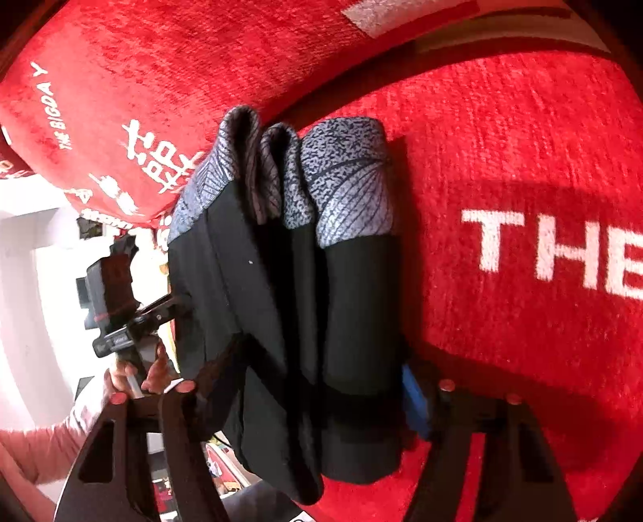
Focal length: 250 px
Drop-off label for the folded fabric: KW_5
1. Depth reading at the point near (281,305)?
roughly 9.3 cm
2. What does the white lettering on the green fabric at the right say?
The fabric at the right is red, not green, and the lettering visible on it reads "THE".
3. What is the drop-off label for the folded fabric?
The drop-off label for the folded fabric is KW_5.
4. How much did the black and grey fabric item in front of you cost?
Can't tell from the photo
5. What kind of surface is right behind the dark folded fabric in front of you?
Red fuzzy fabric with white lettering
